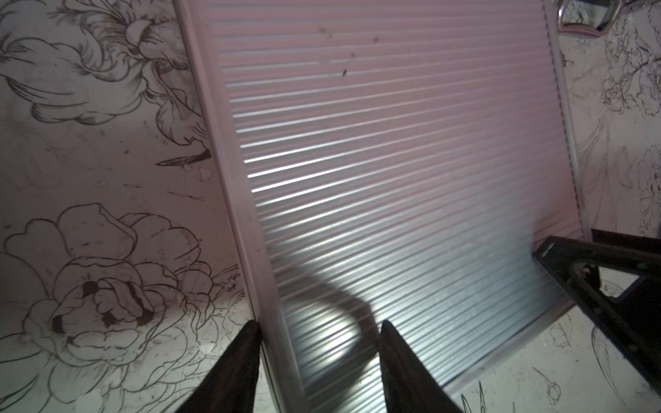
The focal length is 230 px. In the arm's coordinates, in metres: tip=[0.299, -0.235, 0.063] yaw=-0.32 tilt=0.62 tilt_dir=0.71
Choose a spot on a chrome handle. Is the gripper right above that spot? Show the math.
Chrome handle: at (575, 29)
Spot straight below the gripper: (319, 332)
Offset right in the image ≈ 0.295 m
Offset up in the image ≈ 0.225 m
Image right, in the arm's axes = (cos(yaw), sin(yaw)) = (cos(-0.32), sin(-0.32)) = (0.949, -0.315)
Image up, in the arm's axes = (-sin(yaw), cos(yaw)) = (0.315, 0.949)
Move = offset right × image right + offset up × image up = 0.295 × (0.949, -0.315) + 0.225 × (0.315, 0.949) = (0.351, 0.121) m
New position = tip + move = (0.299, -0.235) + (0.351, 0.121) = (0.650, -0.114) m
Length of the move = √(0.351² + 0.121²) = 0.371 m
Lined up (within 0.02 m)? 0.371 ≥ 0.02, so no
